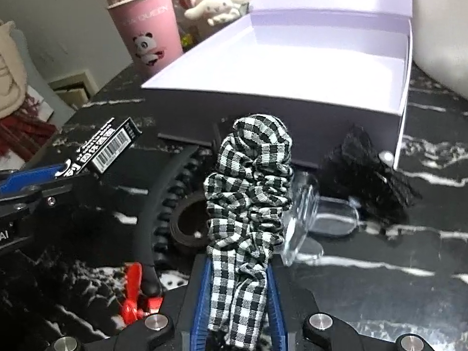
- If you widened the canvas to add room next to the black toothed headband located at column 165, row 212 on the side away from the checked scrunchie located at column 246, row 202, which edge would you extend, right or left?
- left
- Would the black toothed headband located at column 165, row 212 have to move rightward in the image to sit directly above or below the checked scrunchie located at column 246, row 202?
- yes
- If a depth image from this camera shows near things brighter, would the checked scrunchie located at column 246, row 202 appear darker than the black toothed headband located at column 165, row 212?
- no
